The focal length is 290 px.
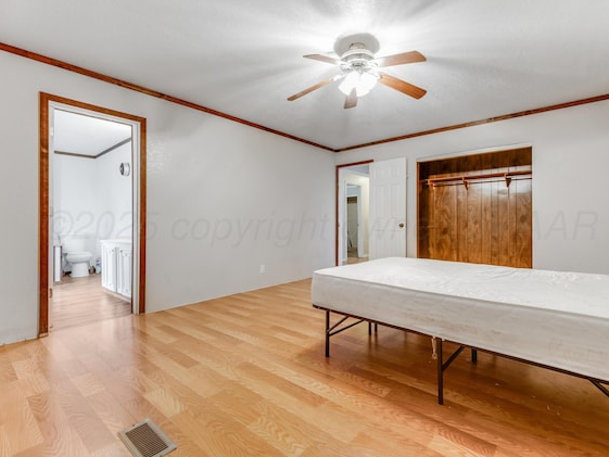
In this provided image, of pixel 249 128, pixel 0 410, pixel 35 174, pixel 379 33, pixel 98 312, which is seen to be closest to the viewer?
pixel 0 410

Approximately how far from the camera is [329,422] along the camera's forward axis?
5.12ft

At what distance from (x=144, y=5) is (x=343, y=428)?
9.92ft

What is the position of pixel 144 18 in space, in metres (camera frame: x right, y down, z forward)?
(-1.20, -1.59, 2.26)

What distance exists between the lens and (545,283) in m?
1.78

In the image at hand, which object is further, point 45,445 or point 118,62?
point 118,62

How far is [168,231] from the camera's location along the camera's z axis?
12.3ft

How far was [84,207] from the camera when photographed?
681 centimetres

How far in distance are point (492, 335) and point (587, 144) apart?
11.5ft

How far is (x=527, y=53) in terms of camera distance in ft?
8.18

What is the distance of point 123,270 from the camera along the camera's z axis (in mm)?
4211

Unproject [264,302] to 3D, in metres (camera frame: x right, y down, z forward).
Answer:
(-0.54, 1.01, 3.98)

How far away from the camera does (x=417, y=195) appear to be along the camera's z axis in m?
4.88

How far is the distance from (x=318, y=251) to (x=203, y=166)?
281 centimetres

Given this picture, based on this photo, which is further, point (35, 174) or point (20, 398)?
point (35, 174)

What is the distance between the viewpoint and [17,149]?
276cm

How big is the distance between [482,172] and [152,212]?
5.04 meters

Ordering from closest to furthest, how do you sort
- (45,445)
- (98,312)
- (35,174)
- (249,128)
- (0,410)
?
(45,445), (0,410), (35,174), (98,312), (249,128)

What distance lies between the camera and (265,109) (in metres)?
3.99

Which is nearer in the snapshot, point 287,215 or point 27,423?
point 27,423

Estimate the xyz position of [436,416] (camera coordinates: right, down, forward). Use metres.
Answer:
(0.75, 1.05, 1.58)

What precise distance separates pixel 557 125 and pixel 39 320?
6.20 meters

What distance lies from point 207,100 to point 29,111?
1.71 meters
